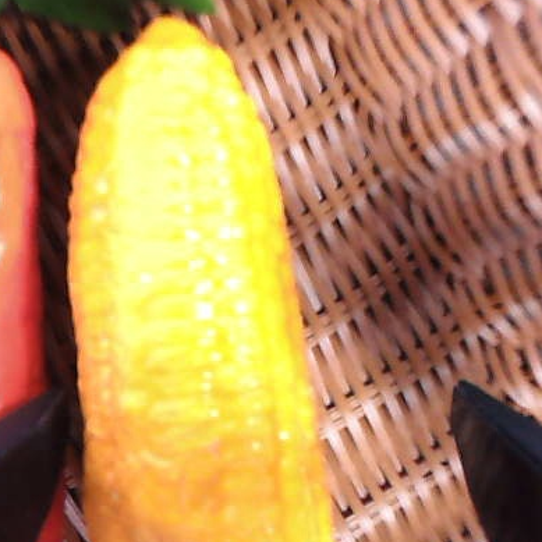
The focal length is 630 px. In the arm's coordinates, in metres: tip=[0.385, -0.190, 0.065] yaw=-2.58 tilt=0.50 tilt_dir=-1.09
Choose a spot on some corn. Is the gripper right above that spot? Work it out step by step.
Corn: pixel (184, 335)
Going straight down, the gripper lands at: (267, 402)
Error right in the picture: about -0.014 m
Error up in the picture: about 0.013 m
Picture right, in the arm's axes = (cos(yaw), sin(yaw)) = (cos(-2.58), sin(-2.58)) = (-0.846, -0.533)
Picture up, in the arm's axes = (-sin(yaw), cos(yaw)) = (0.533, -0.846)
Move = error right * picture right + error up * picture up = -0.014 * (-0.846, -0.533) + 0.013 * (0.533, -0.846) = (0.019, -0.004) m
New position = tip + move = (0.385, -0.190) + (0.019, -0.004) = (0.404, -0.194) m
Distance to move = sqrt(0.019^2 + (-0.004)^2) = 0.019 m
Lined up (within 0.02 m)? 0.019 < 0.02, so yes
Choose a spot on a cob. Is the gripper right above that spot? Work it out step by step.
Cob: pixel (254, 502)
Going straight down, the gripper lands at: (267, 402)
Error right in the picture: about -0.003 m
Error up in the picture: about -0.016 m
Picture right, in the arm's axes = (cos(yaw), sin(yaw)) = (cos(-2.58), sin(-2.58)) = (-0.846, -0.533)
Picture up, in the arm's axes = (-sin(yaw), cos(yaw)) = (0.533, -0.846)
Move = error right * picture right + error up * picture up = -0.003 * (-0.846, -0.533) + (-0.016) * (0.533, -0.846) = (-0.006, 0.015) m
New position = tip + move = (0.385, -0.190) + (-0.006, 0.015) = (0.379, -0.175) m
Distance to move = sqrt((-0.006)^2 + 0.015^2) = 0.016 m
Lined up (within 0.02 m)? 0.016 < 0.02, so yes
